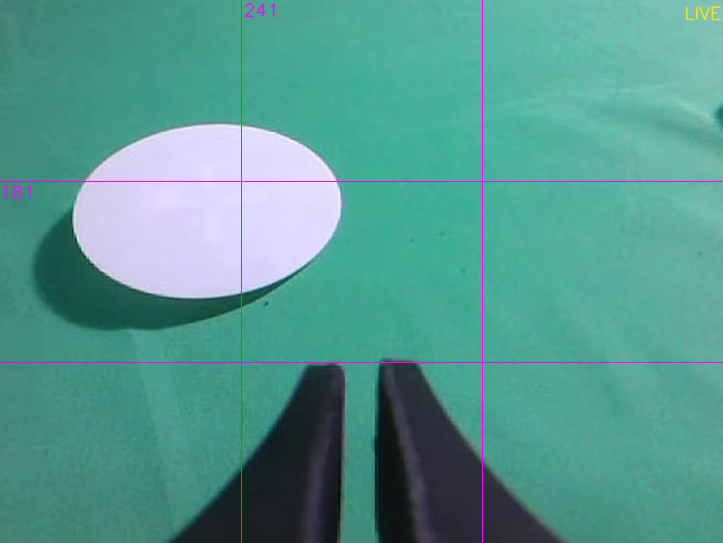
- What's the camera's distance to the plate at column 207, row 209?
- 13.6 inches
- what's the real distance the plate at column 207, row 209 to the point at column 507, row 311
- 5.6 inches
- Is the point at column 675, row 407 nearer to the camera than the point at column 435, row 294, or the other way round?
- the point at column 675, row 407
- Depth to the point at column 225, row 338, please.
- 11.8 inches
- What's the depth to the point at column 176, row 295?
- 12.0 inches
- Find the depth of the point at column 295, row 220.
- 13.4 inches
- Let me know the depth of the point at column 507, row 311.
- 11.6 inches
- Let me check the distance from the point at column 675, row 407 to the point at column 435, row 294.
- 3.7 inches
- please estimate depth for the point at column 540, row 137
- 14.7 inches
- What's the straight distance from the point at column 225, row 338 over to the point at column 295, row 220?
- 2.6 inches
